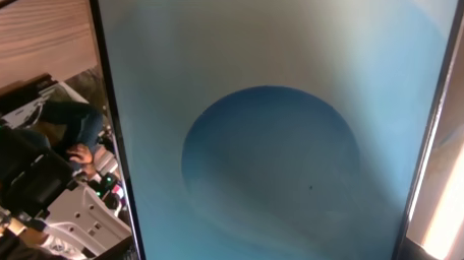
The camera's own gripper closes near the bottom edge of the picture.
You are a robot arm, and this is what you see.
lateral and vertical TCP move to the phone at pixel (275, 52) = 2 millimeters to the right, 57 millimeters up
